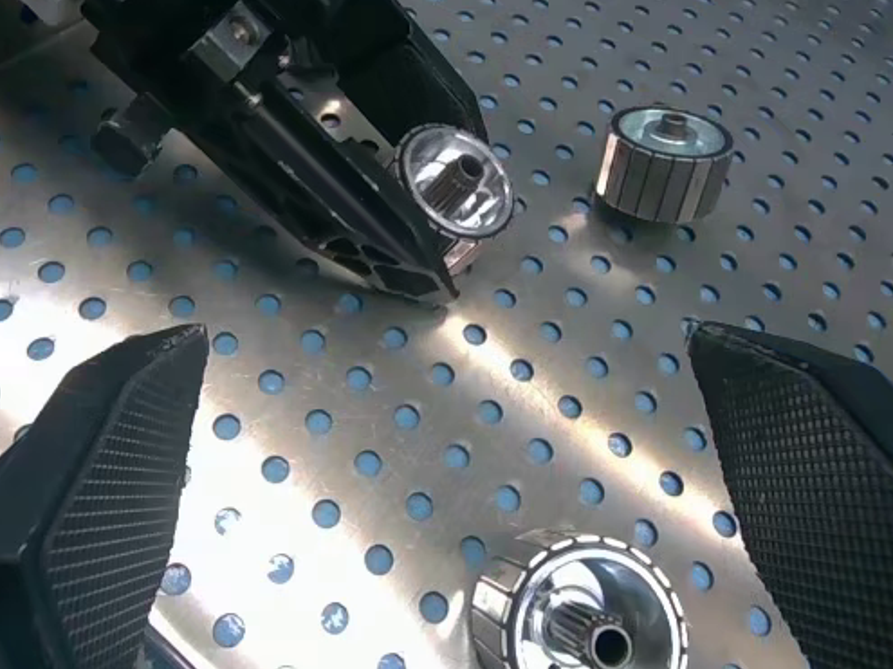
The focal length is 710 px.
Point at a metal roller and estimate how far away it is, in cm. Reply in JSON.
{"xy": [666, 155], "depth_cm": 20.8}
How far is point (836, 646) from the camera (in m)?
0.07
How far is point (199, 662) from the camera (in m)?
0.14
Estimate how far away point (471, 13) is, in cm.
28.3
